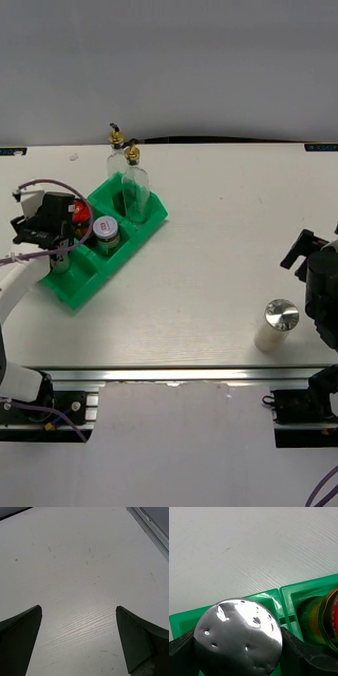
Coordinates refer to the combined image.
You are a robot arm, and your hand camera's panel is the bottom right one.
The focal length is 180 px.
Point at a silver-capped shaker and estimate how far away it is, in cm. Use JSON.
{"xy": [237, 642], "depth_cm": 11.1}
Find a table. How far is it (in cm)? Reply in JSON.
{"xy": [219, 553], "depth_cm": 27.4}
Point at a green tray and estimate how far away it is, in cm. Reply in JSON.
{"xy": [182, 622], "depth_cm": 18.8}
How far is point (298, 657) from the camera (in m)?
0.087
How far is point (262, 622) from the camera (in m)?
0.113
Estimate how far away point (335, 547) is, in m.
0.270
